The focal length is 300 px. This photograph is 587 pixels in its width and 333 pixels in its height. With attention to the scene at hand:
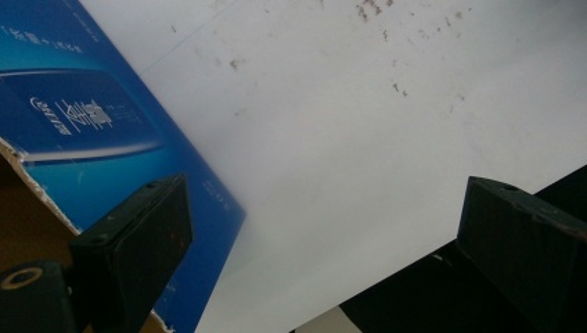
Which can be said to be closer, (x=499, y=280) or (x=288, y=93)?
(x=499, y=280)

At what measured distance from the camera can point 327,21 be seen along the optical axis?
0.832 ft

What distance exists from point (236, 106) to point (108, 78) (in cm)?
9.9

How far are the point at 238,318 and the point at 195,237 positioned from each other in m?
0.173

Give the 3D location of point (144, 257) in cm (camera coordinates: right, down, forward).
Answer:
(-3.6, 2.1, 7.1)

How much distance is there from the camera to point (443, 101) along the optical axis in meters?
0.270

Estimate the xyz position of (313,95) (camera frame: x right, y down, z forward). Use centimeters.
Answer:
(1.8, -6.4, 26.8)

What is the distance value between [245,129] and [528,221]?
234 mm

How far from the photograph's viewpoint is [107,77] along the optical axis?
0.216 metres

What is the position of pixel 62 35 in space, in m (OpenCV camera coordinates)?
(-0.154, -0.088, 0.199)

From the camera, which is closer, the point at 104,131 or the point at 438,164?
the point at 104,131

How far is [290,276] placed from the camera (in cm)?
31.2

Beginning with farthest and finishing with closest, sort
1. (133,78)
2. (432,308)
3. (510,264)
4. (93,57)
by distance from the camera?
1. (432,308)
2. (133,78)
3. (93,57)
4. (510,264)

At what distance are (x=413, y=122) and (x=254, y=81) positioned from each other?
0.489 feet

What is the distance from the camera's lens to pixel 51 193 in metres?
0.123

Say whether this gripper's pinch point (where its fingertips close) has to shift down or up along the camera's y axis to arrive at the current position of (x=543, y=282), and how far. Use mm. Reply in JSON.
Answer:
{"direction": "down", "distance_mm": 18}

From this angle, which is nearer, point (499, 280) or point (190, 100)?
point (499, 280)

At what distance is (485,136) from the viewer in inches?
10.98

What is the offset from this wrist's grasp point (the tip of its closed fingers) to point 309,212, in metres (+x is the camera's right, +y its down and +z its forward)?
(0.006, 0.037, 0.182)

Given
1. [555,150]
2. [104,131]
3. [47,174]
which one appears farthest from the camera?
[555,150]

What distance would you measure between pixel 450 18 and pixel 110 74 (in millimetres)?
278

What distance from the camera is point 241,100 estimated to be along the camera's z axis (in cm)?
27.0

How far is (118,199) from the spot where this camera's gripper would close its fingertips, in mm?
109

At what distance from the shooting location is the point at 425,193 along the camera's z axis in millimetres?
292

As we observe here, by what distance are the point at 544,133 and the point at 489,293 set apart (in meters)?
0.277

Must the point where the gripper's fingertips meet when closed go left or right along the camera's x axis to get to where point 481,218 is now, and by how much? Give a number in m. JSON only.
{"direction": "right", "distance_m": 0.043}

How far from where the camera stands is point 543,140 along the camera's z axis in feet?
0.920
